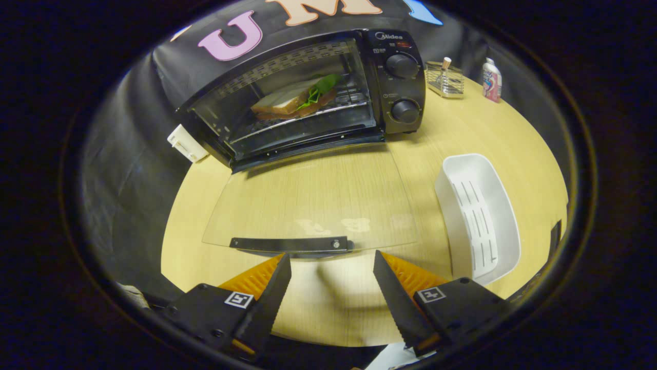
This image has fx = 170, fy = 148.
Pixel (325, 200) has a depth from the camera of 222 mm.
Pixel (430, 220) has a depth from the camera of 167 mm.
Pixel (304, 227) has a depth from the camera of 207 mm.
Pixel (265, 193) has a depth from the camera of 260 mm.
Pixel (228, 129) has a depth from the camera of 239 mm.
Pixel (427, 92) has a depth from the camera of 332 mm.
